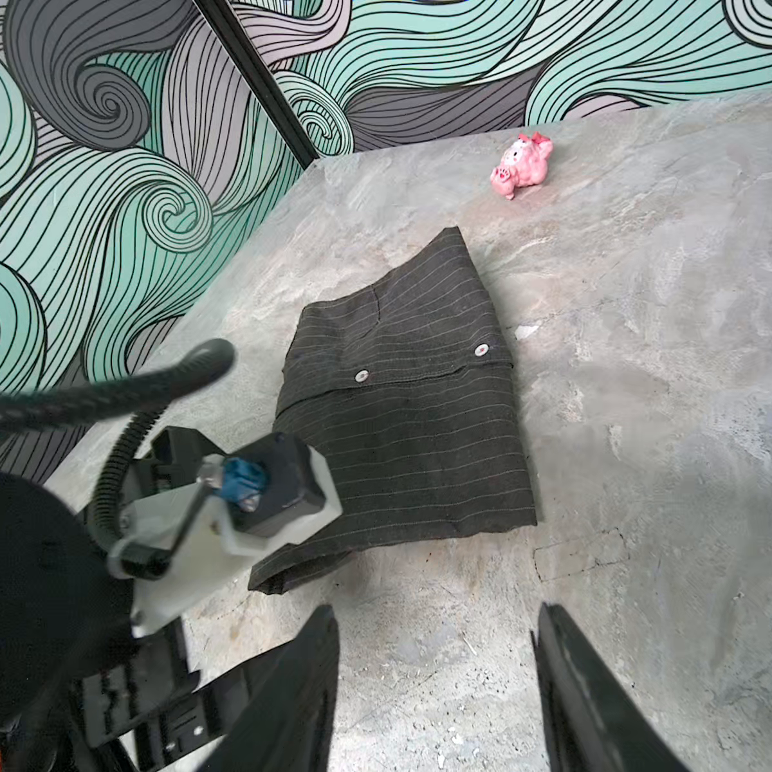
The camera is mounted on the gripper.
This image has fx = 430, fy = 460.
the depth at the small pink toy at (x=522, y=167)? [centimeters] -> 46.1 centimeters.
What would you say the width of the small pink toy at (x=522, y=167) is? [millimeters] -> 50 millimeters.
